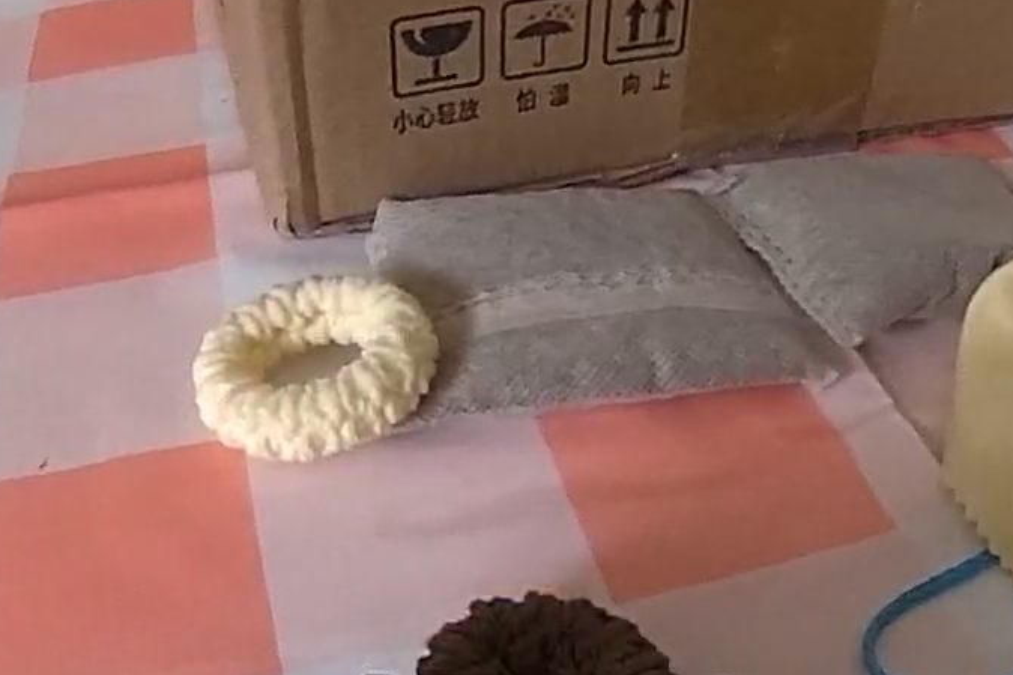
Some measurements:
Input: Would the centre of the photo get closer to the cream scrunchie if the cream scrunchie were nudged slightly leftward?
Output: no
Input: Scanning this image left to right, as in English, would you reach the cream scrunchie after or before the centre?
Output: before
